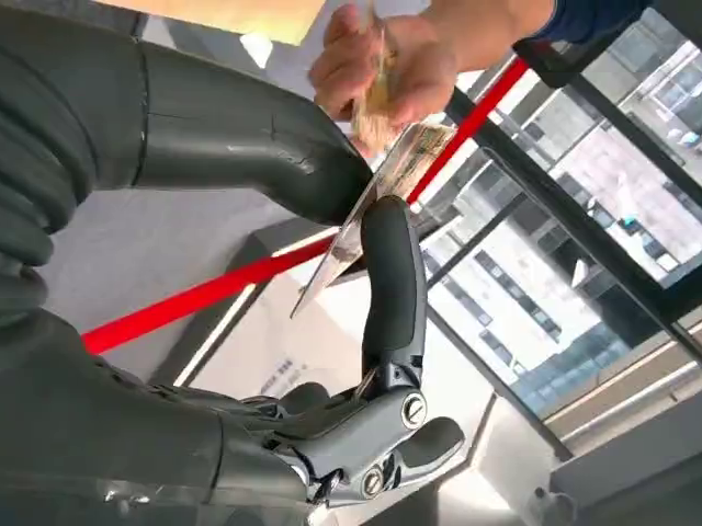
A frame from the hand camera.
Pixel column 121, row 289 sits 8.5 ft from the camera.
Pixel column 534, row 116 sits 12.1 ft from the camera.
Pixel column 146, row 288 sits 9.2 ft from the camera.
